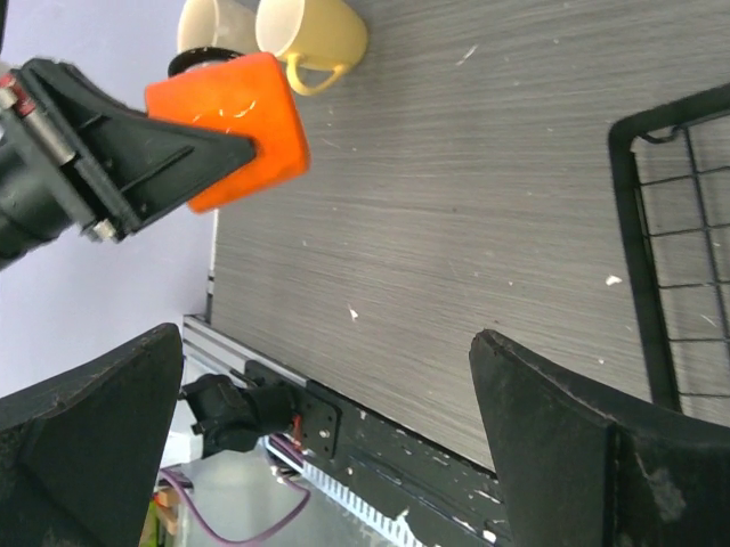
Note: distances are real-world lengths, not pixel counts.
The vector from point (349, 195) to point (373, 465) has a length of 30.8 cm.
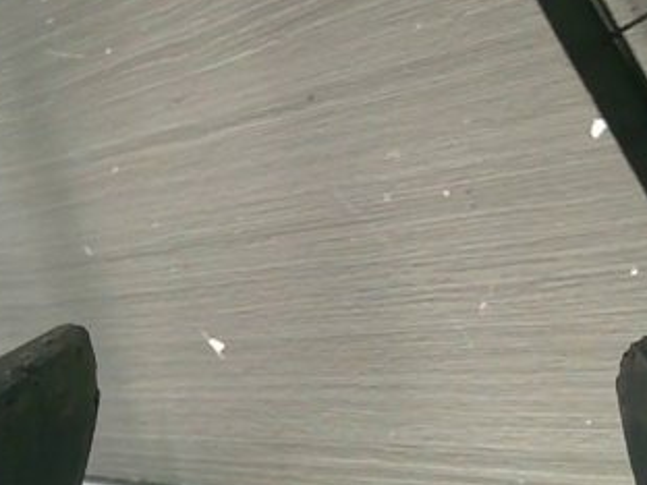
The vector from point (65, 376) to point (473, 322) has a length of 31.8 cm.
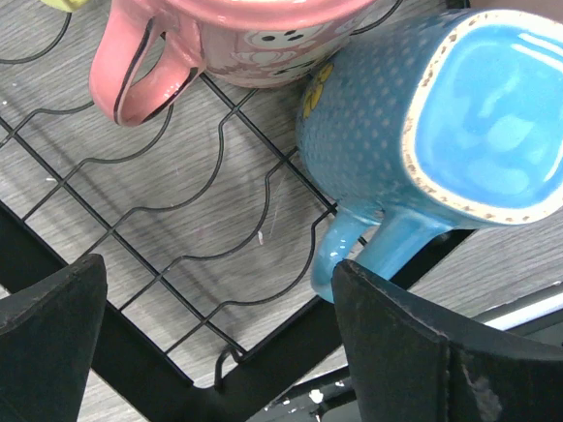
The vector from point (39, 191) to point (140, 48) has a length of 14.9 cm.
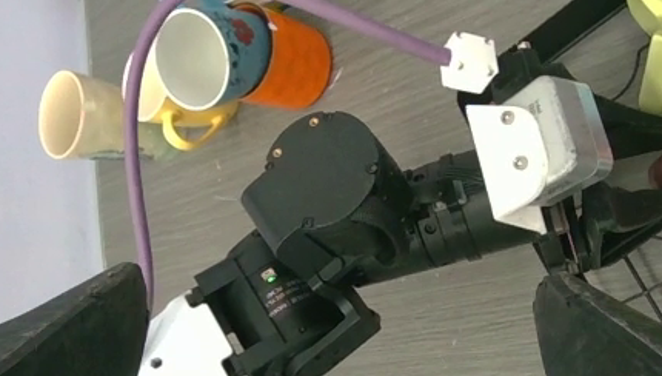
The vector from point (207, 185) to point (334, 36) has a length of 23.2 cm.
